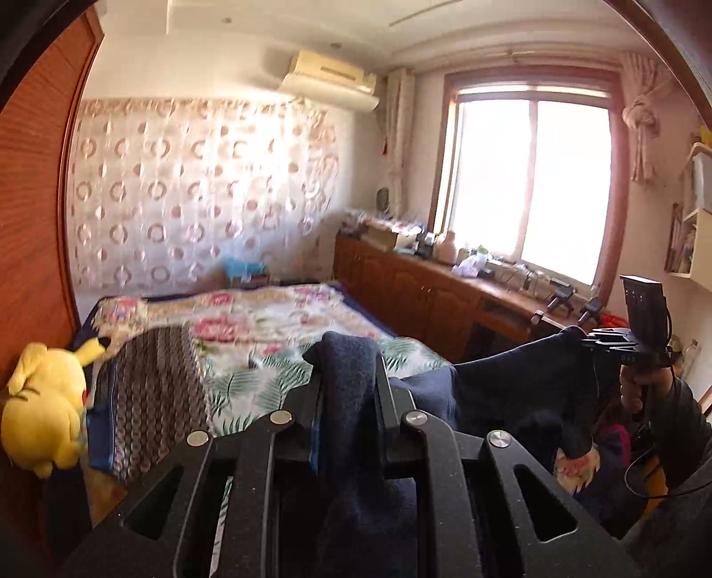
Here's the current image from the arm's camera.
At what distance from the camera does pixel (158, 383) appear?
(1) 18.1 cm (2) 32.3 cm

2

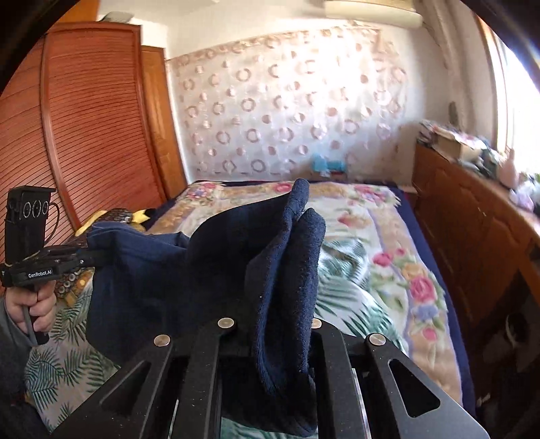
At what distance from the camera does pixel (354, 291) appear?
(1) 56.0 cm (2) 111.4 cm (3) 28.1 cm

3

